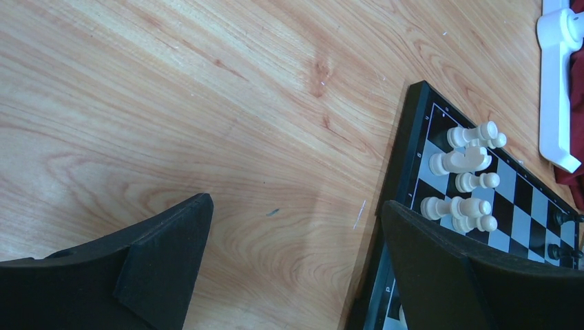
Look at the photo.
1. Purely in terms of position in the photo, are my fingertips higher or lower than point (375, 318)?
higher
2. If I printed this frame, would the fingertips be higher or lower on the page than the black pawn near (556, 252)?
higher
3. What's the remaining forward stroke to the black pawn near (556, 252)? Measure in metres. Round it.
approx. 0.05 meters
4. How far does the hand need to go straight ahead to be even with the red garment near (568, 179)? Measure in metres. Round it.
approx. 0.14 meters
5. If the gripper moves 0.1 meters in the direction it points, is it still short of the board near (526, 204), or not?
no
